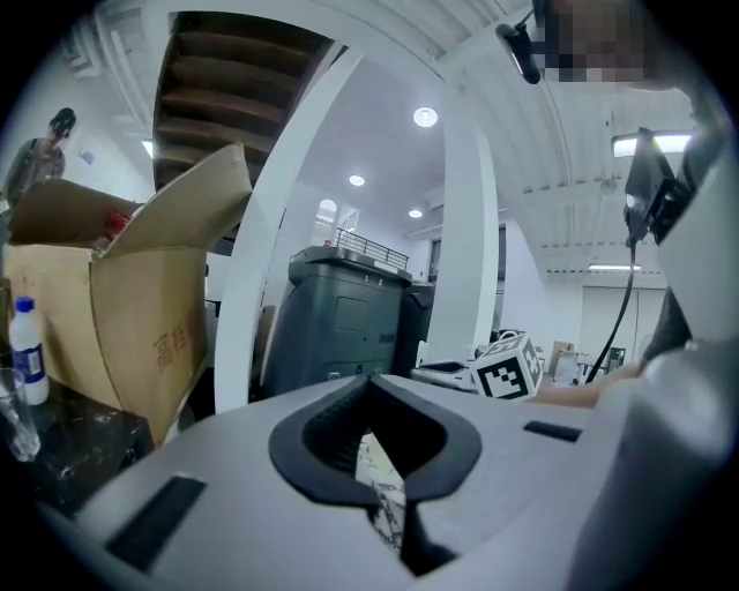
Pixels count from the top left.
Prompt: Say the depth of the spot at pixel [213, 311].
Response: That's 80.9 cm.

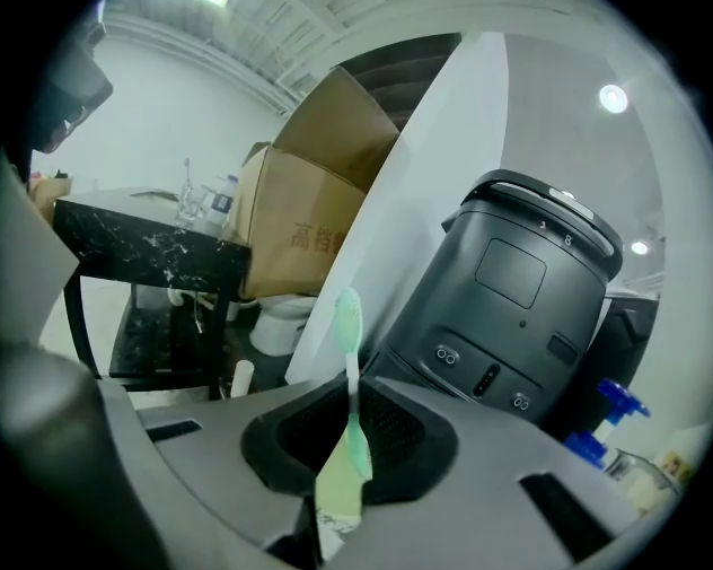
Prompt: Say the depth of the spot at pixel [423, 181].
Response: That's 50.3 cm.

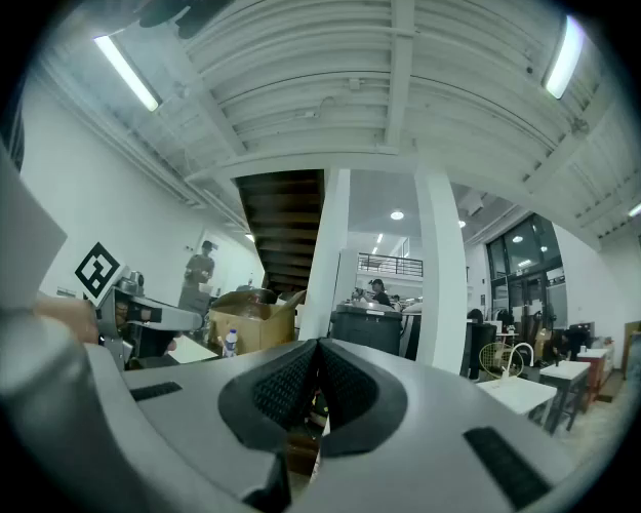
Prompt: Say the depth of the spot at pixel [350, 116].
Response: That's 117.1 cm.

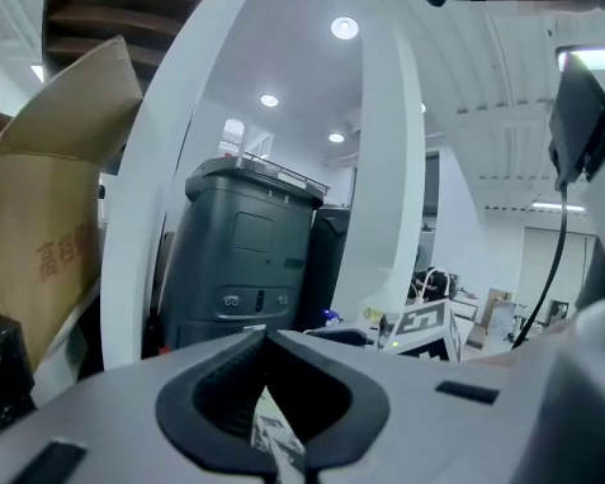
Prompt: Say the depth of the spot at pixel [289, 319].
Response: That's 84.6 cm.

